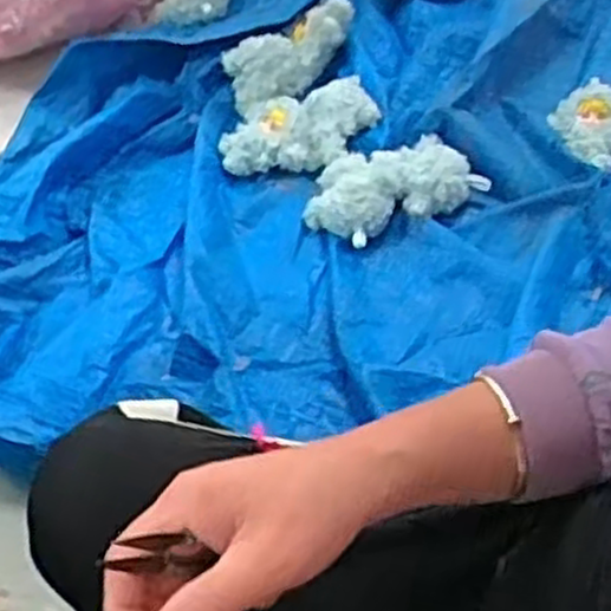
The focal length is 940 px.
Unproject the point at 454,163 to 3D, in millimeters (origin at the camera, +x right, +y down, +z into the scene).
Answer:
(194, -185, 1211)

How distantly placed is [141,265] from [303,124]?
0.29m

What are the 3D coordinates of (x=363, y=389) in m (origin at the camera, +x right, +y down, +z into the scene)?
(0.066, 0.096, 1.068)

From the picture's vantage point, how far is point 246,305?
1161mm

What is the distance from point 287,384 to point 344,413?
7.5 cm

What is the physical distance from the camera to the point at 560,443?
47.9 centimetres

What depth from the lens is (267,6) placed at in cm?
140.4

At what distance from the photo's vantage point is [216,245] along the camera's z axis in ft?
3.96

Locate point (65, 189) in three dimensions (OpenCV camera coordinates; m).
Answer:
(-0.317, -0.154, 1.265)

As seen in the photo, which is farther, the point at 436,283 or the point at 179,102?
the point at 179,102

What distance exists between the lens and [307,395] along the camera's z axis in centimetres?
109.0

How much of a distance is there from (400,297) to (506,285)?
0.13 meters

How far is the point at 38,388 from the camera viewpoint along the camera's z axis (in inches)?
43.83

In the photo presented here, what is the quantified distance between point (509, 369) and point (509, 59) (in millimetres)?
901

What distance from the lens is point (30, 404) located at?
1.09 meters

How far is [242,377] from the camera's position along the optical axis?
43.55 inches

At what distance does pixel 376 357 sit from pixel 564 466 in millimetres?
599

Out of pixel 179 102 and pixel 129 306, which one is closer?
pixel 129 306

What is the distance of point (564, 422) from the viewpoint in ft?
1.56

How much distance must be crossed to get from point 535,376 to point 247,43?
3.232ft
